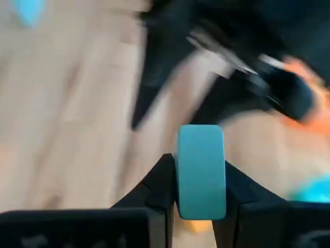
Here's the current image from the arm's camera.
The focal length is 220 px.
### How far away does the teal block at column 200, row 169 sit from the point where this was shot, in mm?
73

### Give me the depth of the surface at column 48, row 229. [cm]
3.6

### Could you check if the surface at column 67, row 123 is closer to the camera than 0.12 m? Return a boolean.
False

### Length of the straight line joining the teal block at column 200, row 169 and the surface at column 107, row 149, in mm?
232

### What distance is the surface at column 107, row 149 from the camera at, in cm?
28.8

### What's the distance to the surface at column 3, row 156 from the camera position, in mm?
266

